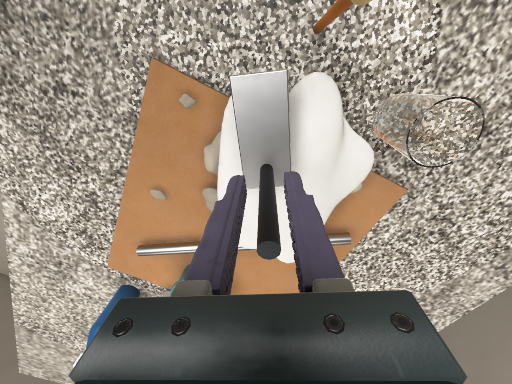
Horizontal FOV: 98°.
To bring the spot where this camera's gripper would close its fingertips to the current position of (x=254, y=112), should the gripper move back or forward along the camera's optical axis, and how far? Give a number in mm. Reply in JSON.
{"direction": "forward", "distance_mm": 72}

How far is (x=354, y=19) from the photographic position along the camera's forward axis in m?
0.27

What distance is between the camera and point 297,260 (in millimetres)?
89

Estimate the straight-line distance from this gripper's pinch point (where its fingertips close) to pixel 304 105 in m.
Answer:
0.14

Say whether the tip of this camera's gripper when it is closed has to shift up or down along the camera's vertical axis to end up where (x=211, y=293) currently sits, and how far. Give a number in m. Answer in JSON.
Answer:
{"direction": "down", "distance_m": 0.042}

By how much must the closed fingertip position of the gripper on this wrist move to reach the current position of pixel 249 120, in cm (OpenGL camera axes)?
(-1.4, 7.2, -7.6)

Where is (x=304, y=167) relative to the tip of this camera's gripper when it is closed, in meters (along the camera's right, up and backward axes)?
(0.057, 0.026, -0.126)

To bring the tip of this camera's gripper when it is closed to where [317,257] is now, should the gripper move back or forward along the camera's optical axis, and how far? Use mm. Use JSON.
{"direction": "back", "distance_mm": 84}

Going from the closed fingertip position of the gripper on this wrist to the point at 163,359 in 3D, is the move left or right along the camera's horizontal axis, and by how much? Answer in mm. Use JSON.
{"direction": "left", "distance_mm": 27}

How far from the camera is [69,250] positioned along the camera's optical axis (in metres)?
0.49

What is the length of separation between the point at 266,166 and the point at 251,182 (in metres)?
0.03

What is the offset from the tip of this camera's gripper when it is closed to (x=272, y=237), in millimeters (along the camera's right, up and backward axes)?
(4, -36, 24)

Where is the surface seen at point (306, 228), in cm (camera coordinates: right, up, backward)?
(2.3, -1.6, -10.0)

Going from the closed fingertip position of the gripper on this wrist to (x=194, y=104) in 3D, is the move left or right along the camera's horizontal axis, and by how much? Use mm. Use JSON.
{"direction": "left", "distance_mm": 94}

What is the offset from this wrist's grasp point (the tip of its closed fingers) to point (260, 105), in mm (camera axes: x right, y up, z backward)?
(-2, 86, -69)

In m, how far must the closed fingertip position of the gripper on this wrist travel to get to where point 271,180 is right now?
0.06

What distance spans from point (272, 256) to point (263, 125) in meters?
0.15

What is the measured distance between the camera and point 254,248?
391 mm

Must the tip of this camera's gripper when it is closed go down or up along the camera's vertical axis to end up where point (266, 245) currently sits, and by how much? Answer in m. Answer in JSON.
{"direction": "down", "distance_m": 0.041}
